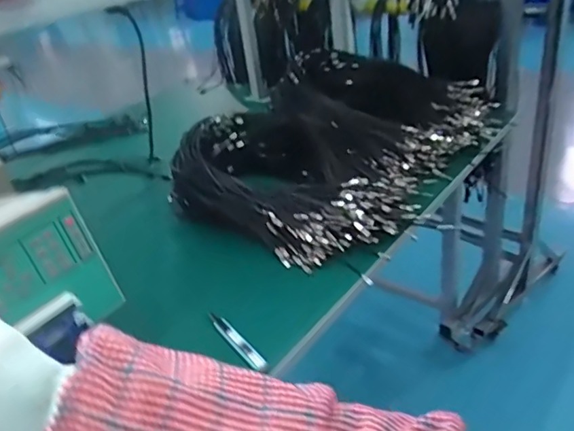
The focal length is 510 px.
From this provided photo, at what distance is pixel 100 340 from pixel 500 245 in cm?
151.0

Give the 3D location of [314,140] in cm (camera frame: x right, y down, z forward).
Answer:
(5.3, -14.4, 98.1)

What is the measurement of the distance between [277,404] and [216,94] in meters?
1.487

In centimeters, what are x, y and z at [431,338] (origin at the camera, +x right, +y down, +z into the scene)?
(43.5, 36.9, 154.2)

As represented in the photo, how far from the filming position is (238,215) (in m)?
0.913

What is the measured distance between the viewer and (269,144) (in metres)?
1.092

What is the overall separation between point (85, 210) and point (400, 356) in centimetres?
101.5

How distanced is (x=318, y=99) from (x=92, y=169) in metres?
0.607

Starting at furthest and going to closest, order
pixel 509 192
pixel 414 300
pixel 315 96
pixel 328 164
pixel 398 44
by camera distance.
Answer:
pixel 414 300, pixel 509 192, pixel 398 44, pixel 315 96, pixel 328 164

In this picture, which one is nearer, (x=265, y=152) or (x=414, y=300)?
(x=265, y=152)

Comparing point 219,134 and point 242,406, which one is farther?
point 219,134

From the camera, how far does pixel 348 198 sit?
2.840ft

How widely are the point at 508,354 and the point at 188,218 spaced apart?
111.0 centimetres

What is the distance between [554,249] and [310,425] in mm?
1568

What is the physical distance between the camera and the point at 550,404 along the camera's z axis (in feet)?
5.258

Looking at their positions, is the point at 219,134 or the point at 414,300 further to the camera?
the point at 414,300

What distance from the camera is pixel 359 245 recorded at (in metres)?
0.862

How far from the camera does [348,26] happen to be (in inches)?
48.64

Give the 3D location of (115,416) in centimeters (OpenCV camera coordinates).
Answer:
(-9.0, 10.5, 26.8)

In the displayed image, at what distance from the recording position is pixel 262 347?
929 millimetres

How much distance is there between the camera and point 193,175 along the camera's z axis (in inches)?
37.23

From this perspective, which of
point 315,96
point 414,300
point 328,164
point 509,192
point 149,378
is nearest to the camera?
point 149,378

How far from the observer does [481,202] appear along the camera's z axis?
150.6 centimetres
